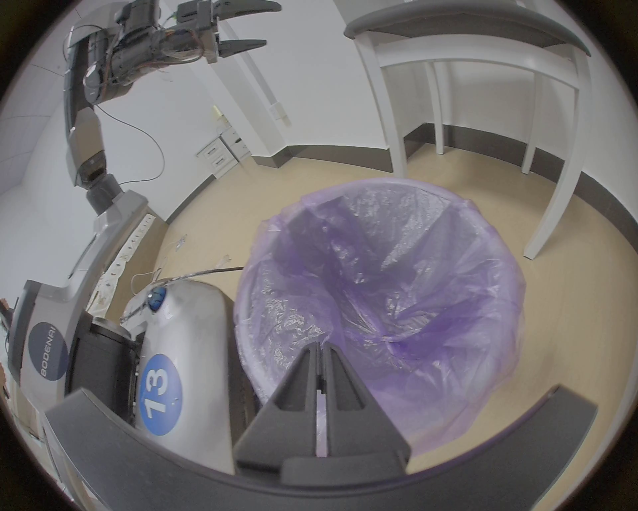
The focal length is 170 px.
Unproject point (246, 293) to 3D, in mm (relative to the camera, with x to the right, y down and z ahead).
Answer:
(-55, 29, 123)

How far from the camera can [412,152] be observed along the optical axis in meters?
0.575

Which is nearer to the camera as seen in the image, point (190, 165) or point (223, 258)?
point (223, 258)

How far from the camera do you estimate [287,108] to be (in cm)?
70.4

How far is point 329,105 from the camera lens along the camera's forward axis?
20.28 inches

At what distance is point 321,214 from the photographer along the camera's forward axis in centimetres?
19.8

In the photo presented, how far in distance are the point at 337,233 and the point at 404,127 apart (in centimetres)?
59.5

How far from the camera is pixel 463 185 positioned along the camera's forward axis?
0.398 m

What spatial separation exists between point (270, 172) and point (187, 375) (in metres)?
1.215

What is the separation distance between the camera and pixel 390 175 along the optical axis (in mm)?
564

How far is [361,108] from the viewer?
43.9 cm

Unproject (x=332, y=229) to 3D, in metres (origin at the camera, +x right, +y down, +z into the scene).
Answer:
(0.016, -0.033, 0.207)

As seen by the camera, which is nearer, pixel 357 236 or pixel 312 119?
pixel 357 236

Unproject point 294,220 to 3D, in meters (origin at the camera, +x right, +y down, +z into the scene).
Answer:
(-0.026, -0.040, 0.189)

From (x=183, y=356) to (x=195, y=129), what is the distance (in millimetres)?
2667

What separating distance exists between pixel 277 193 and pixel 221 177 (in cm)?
161.7

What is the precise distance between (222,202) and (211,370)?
1.381m

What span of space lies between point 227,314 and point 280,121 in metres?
1.082

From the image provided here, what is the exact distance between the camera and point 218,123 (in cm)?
169.1

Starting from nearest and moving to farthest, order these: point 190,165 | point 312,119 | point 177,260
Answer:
point 312,119 < point 177,260 < point 190,165

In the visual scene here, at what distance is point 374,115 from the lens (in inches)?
16.95

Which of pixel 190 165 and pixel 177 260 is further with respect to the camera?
pixel 190 165

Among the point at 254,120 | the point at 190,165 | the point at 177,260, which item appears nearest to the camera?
the point at 254,120
